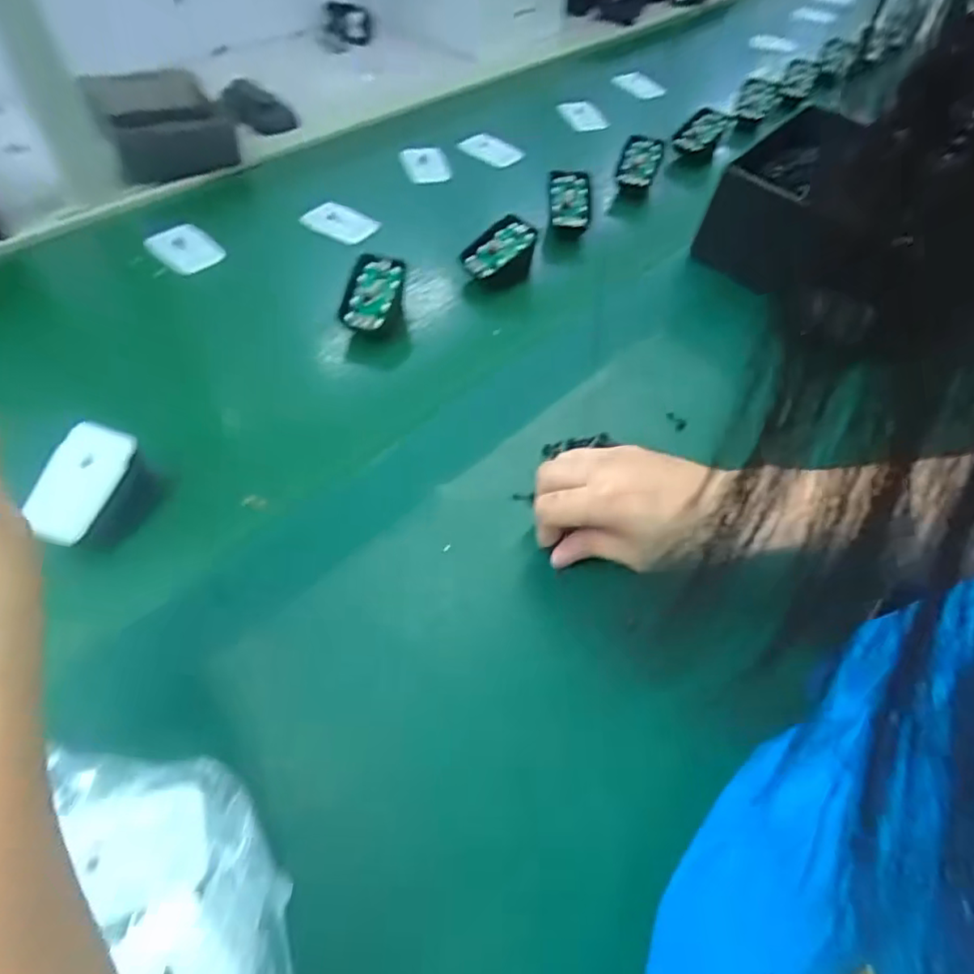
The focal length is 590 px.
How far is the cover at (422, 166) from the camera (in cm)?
66.6
